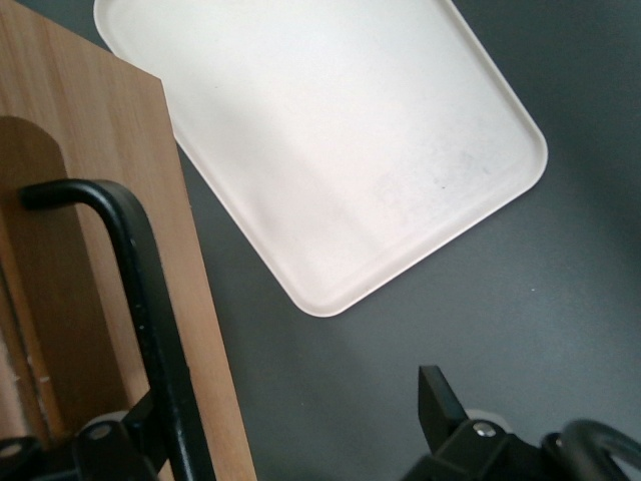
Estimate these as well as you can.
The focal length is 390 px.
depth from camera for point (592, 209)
34.0 centimetres
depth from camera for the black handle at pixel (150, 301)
10.9 centimetres
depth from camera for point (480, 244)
35.8 centimetres
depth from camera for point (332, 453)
41.4 centimetres
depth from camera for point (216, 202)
38.6 centimetres
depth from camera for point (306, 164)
36.7 centimetres
